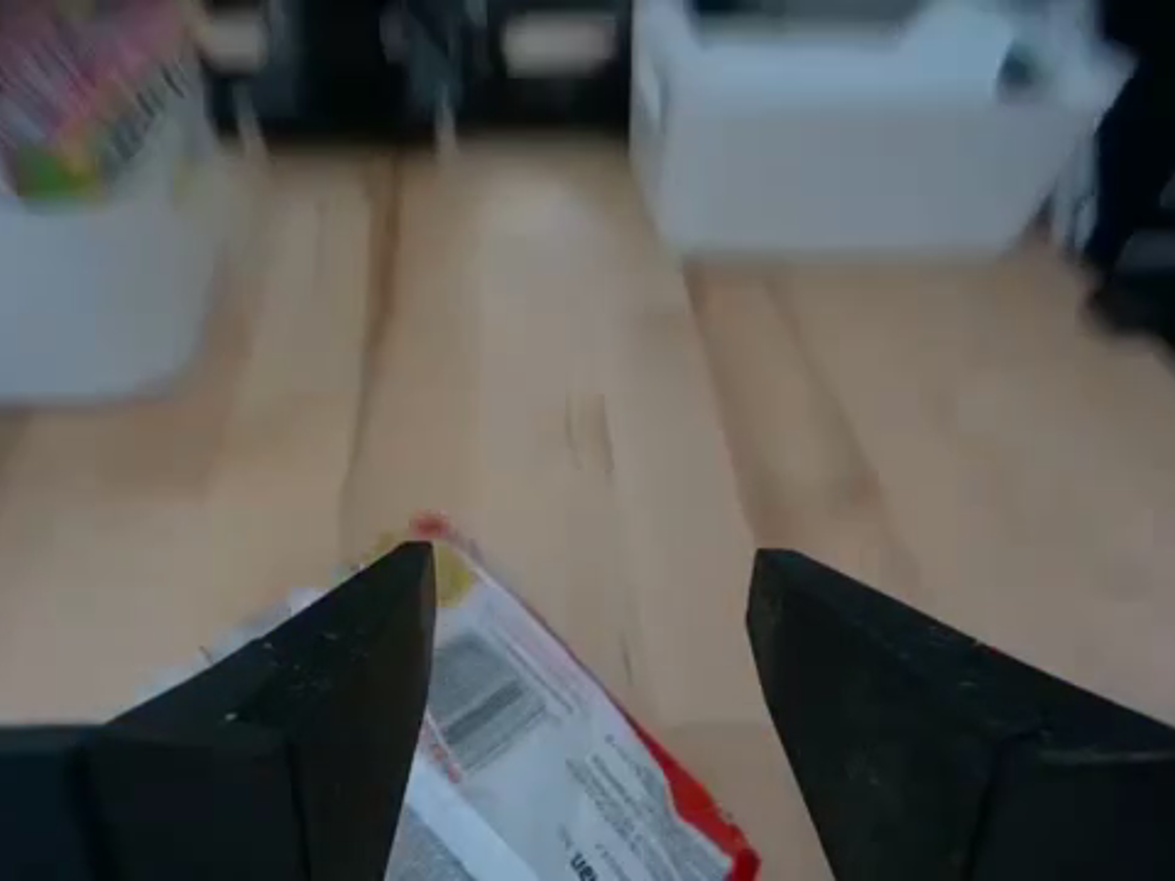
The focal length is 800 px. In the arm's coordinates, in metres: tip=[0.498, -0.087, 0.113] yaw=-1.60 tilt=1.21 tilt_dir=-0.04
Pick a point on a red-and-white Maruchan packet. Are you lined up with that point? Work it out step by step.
Red-and-white Maruchan packet: pixel (527, 737)
Going straight down, the gripper lands at: (570, 830)
Gap right in the image ≈ -0.010 m
Gap up in the image ≈ 0.020 m
Image right, in the arm's axes = (cos(yaw), sin(yaw)) = (cos(-1.60), sin(-1.60)) = (-0.029, -1.000)
Image up, in the arm's axes = (-sin(yaw), cos(yaw)) = (1.000, -0.029)
Move = gap right × image right + gap up × image up = -0.010 × (-0.029, -1.000) + 0.020 × (1.000, -0.029) = (0.020, 0.009) m
Goal = tip + move = (0.498, -0.087) + (0.020, 0.009) = (0.518, -0.078) m
Length of the move = √(0.020² + 0.009²) = 0.022 m
Lined up (within 0.02 m)? 0.022 ≥ 0.02, so no
